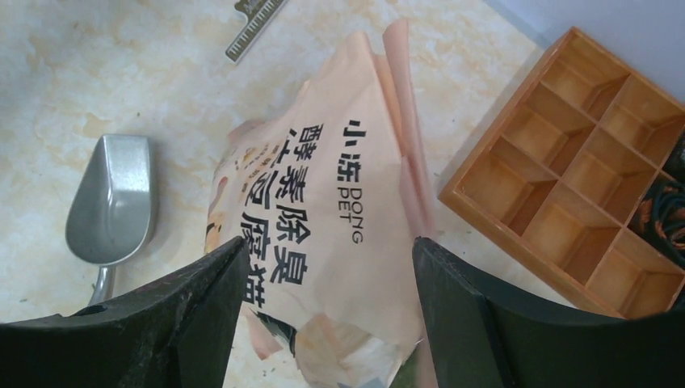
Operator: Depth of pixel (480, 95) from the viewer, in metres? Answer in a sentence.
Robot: The range from the camera to pixel (480, 95) is 0.443 metres.
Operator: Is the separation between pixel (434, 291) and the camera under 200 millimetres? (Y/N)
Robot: Y
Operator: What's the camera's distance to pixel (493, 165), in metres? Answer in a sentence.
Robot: In this image, the depth of pixel (493, 165) is roughly 0.426 metres.
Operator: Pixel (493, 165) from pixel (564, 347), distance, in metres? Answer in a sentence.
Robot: Pixel (493, 165) and pixel (564, 347) are 0.408 metres apart.
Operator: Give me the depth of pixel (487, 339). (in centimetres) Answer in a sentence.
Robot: In this image, the depth of pixel (487, 339) is roughly 7.8 centimetres.
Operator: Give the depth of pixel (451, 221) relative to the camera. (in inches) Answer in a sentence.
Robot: Seen from the camera, pixel (451, 221) lies at a depth of 16.3 inches.
